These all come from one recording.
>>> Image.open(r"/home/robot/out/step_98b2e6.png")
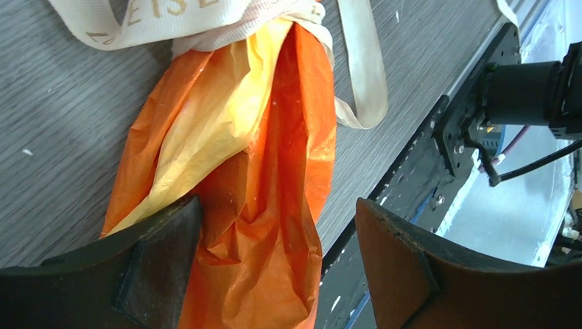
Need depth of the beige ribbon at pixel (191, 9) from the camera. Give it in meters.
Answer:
0.108 meters.
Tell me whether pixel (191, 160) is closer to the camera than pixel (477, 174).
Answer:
Yes.
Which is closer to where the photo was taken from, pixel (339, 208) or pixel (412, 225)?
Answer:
Pixel (412, 225).
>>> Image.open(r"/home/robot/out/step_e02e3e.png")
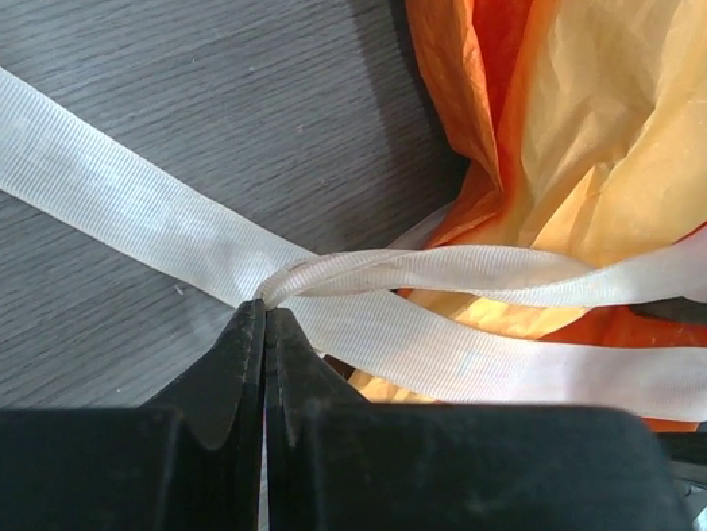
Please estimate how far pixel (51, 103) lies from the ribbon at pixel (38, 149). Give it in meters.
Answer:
0.012 meters.
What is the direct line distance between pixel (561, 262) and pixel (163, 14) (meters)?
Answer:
0.122 meters.
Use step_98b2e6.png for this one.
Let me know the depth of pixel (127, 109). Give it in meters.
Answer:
0.138 meters.
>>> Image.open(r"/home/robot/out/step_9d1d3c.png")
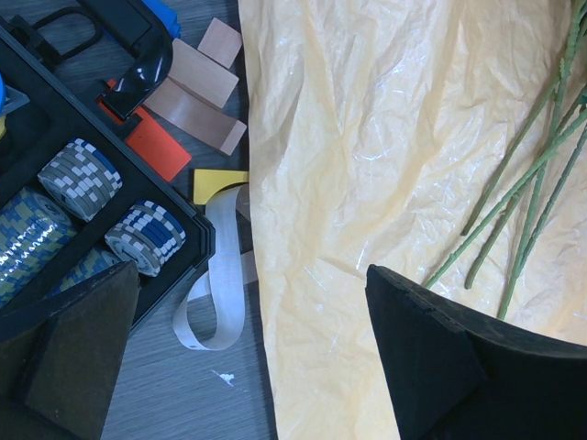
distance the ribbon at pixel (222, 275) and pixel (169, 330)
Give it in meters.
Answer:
0.063 meters.
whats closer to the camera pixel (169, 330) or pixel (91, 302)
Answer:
Pixel (91, 302).
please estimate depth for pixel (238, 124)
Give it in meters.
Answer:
0.275 meters.
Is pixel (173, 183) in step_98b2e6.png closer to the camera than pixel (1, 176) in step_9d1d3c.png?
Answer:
Yes.
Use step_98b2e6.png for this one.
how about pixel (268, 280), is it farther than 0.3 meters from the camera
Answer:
No.
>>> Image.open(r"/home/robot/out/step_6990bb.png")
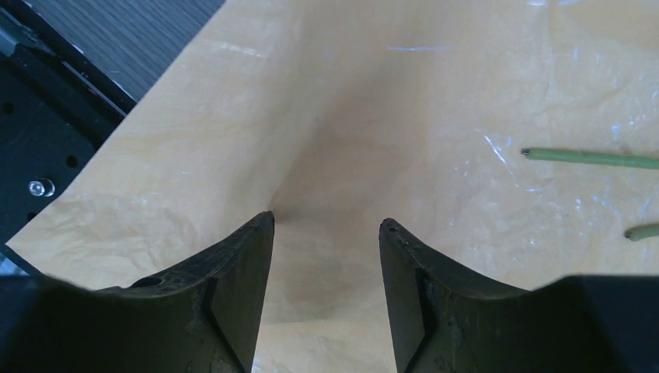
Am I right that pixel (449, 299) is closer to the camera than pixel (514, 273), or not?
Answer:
Yes.
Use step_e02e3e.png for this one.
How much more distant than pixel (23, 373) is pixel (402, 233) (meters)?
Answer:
0.070 meters.
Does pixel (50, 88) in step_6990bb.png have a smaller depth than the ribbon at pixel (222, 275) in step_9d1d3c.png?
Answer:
Yes.
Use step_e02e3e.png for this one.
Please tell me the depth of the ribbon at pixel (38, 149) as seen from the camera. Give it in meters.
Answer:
0.135 meters.
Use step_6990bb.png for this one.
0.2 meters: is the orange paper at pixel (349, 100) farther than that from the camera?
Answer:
No.
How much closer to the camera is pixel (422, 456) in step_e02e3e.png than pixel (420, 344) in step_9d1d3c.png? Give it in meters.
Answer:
0.070 meters.
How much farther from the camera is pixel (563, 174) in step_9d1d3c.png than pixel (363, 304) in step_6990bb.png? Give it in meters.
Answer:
0.173 meters.
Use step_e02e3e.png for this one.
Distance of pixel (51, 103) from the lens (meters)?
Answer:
0.134 meters.
